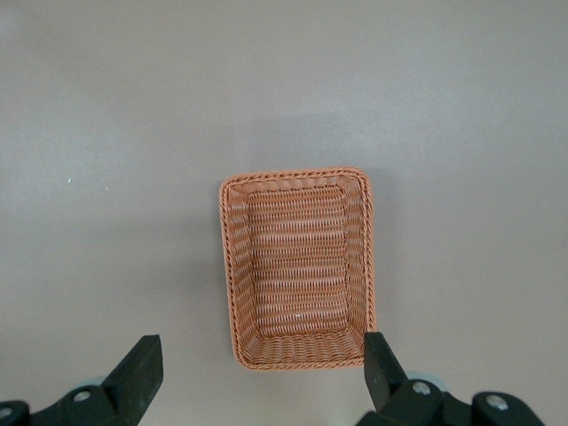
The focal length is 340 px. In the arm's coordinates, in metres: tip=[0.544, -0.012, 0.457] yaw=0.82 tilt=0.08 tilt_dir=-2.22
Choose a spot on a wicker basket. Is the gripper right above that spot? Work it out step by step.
Wicker basket: pixel (296, 226)
Spot straight below the gripper: (298, 217)
Offset right in the image ≈ -0.003 m
Offset up in the image ≈ -0.017 m
Image right, in the arm's axes = (cos(yaw), sin(yaw)) = (cos(0.82), sin(0.82)) = (0.682, 0.731)
Image up, in the arm's axes = (-sin(yaw), cos(yaw)) = (-0.731, 0.682)
Move = offset right * image right + offset up * image up = -0.003 * (0.682, 0.731) + (-0.017) * (-0.731, 0.682) = (0.010, -0.014) m
Target = tip + move = (0.544, -0.012) + (0.010, -0.014) = (0.554, -0.026) m
Length of the move = sqrt(0.010^2 + (-0.014)^2) = 0.017 m
Lined up (within 0.02 m)? 0.017 < 0.02, so yes
